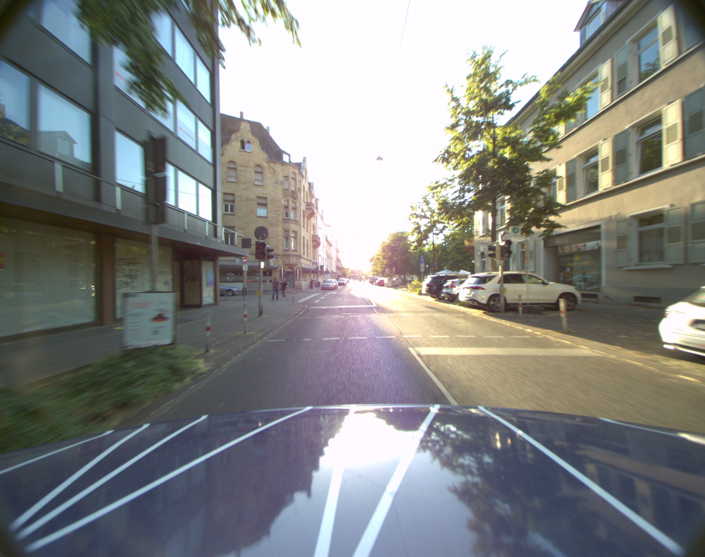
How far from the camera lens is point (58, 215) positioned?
5.20 meters

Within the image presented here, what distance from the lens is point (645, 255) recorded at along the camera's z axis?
426 inches

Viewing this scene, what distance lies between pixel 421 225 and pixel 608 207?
49.4 feet

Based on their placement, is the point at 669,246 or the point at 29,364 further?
the point at 669,246

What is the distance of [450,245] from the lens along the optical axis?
147 feet

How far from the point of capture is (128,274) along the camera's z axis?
830cm

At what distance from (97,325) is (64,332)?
81 centimetres

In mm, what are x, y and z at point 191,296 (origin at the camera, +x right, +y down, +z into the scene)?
(-7979, 764, 12130)

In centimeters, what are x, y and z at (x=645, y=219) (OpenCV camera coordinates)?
(1254, -264, 1063)

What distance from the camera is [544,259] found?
16199 millimetres

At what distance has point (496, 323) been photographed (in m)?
8.92

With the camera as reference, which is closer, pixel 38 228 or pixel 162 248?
pixel 38 228

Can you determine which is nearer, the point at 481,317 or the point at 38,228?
the point at 38,228

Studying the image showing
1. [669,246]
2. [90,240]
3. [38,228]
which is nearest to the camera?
[38,228]

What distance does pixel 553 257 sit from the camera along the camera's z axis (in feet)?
53.0

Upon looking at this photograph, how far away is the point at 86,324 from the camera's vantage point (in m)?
7.00

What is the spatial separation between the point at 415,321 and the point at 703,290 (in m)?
10.1

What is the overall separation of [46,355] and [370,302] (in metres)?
13.6

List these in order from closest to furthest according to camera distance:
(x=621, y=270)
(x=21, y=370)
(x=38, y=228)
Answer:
(x=21, y=370) < (x=38, y=228) < (x=621, y=270)

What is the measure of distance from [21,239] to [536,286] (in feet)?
53.9

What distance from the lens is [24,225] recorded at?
5.58m

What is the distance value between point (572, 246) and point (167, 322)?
61.2 feet

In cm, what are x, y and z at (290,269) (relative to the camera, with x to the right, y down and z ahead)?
(-824, -158, 3244)
